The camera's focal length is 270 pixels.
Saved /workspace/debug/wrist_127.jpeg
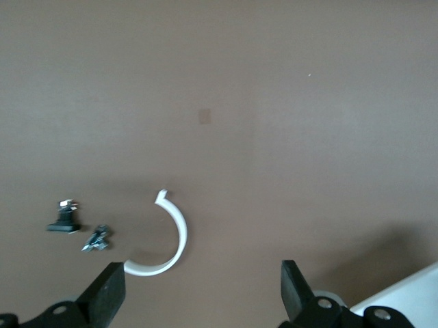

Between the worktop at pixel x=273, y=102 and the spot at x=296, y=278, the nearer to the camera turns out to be the spot at x=296, y=278.
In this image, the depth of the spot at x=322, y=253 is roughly 526 mm.
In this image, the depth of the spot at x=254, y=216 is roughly 524 mm.
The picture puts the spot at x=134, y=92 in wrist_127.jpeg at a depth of 512 mm.
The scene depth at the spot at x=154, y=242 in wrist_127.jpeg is 537 mm.
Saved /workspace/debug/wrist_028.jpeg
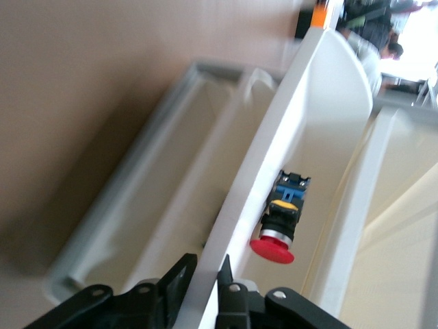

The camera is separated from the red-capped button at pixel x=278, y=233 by 211 mm.
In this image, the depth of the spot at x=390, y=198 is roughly 349 mm.
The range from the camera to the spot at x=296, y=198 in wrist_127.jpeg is 518 mm.
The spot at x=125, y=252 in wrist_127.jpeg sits 542 mm from the camera.
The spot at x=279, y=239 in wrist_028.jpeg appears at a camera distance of 209 mm.
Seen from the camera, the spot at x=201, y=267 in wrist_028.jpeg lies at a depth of 135 mm.
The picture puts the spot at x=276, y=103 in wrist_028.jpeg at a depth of 177 mm.
